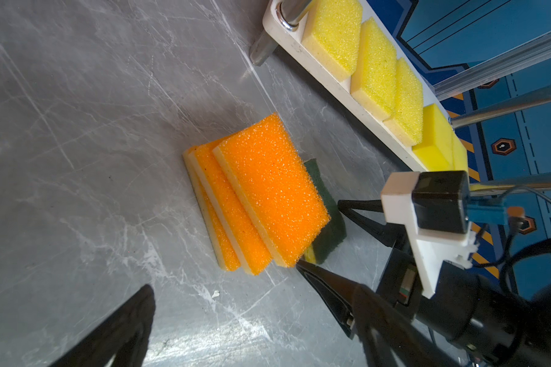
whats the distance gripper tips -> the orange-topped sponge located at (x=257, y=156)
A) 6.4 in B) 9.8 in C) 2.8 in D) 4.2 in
D) 4.2 in

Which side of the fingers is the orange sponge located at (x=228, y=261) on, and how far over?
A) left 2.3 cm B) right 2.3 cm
A) left 2.3 cm

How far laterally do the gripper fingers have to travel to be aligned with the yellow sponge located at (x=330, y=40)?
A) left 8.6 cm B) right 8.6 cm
B) right 8.6 cm

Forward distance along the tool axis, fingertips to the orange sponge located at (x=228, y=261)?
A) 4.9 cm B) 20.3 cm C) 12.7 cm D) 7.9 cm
D) 7.9 cm

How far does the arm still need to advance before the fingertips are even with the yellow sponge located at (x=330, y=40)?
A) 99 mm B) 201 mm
B) 201 mm

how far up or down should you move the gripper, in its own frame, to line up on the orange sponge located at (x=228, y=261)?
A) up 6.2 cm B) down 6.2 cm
B) down 6.2 cm

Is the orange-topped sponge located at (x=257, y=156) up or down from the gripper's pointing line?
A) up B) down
A) up

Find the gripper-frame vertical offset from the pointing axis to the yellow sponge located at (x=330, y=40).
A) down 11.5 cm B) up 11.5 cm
B) up 11.5 cm

